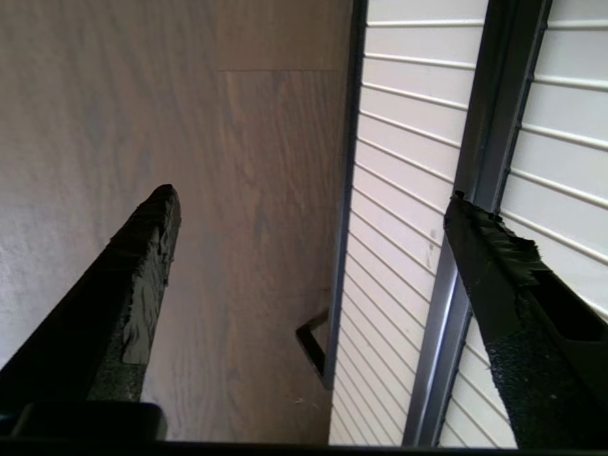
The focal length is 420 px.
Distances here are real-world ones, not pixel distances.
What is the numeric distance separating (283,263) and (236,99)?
0.660 ft

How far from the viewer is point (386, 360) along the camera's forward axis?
0.344m

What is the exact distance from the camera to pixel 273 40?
15.78 inches

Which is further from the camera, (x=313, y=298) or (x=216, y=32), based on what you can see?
(x=313, y=298)

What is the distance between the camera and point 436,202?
0.261 m

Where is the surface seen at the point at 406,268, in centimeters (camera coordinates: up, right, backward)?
(-2.8, 7.2, -30.1)

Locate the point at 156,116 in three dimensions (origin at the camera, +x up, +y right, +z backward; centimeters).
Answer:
(10.6, -14.0, -38.9)

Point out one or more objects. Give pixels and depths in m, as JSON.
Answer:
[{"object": "handle strip", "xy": [476, 187], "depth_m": 0.216}]

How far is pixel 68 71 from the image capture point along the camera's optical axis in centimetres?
34.7

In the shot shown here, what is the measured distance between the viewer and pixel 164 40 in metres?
0.365

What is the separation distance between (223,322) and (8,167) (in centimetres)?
28.6

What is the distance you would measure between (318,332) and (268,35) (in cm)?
36.8

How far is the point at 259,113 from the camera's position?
425mm

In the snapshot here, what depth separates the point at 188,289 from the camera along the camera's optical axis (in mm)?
474

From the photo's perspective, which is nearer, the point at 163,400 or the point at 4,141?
the point at 4,141

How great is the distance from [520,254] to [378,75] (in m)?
0.234

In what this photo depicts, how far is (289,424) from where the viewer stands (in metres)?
0.636

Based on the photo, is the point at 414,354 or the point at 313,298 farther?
the point at 313,298
